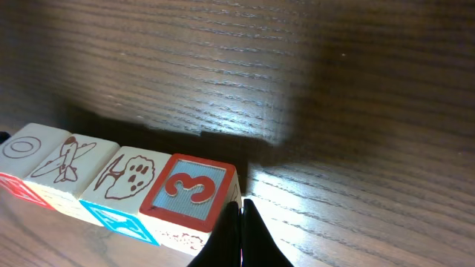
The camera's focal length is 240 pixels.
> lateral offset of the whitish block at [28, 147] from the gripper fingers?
Measured sideways from the fingers, the position of the whitish block at [28, 147] is 10.5 centimeters left.
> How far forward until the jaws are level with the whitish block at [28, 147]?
The fingertips would come level with the whitish block at [28, 147] after a forward move of 3.4 centimeters.
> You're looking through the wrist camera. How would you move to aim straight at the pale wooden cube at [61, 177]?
For the TCP to aim directly at the pale wooden cube at [61, 177], the required in-plane correction is 7.7 centimeters left and 0.8 centimeters up.
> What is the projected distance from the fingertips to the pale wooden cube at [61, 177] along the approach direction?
In the gripper's forward direction, the gap from the tips to the pale wooden cube at [61, 177] measures 1.6 centimeters.
